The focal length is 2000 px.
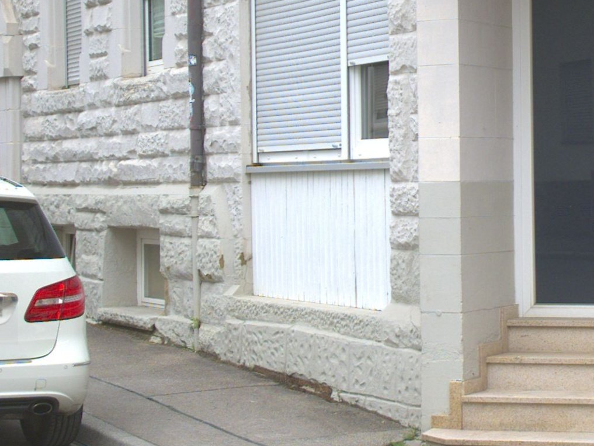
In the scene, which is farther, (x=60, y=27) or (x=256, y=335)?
(x=60, y=27)

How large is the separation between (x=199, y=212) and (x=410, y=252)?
3292 millimetres

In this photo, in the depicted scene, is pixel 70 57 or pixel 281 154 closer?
pixel 281 154

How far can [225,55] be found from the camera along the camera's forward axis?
1415cm

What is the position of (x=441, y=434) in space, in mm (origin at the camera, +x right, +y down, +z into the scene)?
(769, 1114, 10634)

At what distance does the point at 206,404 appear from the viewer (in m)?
12.1

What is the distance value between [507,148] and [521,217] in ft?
1.29

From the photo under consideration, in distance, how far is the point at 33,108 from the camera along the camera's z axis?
740 inches

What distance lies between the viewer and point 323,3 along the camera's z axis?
42.3ft

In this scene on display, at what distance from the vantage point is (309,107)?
516 inches

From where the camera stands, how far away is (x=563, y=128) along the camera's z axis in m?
10.9

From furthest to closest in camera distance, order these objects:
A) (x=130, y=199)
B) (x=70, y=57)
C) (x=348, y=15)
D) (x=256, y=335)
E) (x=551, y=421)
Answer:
(x=70, y=57), (x=130, y=199), (x=256, y=335), (x=348, y=15), (x=551, y=421)

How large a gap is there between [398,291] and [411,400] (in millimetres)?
831

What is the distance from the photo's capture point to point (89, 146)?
1734cm

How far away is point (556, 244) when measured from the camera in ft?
36.0

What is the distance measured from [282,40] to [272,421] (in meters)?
3.01

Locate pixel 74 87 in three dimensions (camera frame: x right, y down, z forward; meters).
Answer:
(-2.00, -1.21, 18.08)

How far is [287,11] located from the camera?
1338 cm

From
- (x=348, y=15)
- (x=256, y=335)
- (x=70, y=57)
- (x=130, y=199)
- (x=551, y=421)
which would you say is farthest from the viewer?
(x=70, y=57)

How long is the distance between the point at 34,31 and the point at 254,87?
5664 millimetres

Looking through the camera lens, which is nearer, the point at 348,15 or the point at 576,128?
the point at 576,128

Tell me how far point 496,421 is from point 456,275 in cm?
78

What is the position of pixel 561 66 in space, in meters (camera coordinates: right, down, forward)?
(1.45, -0.85, 10.91)
